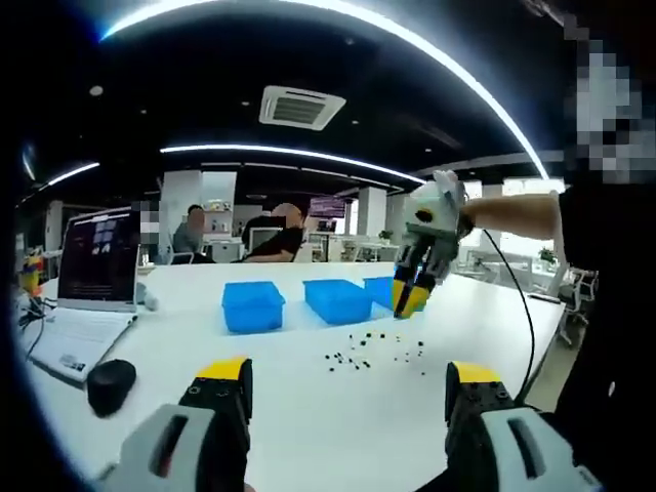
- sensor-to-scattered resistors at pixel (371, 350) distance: 32.9 centimeters
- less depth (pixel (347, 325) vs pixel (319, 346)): pixel (319, 346)
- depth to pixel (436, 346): 33.7 centimeters
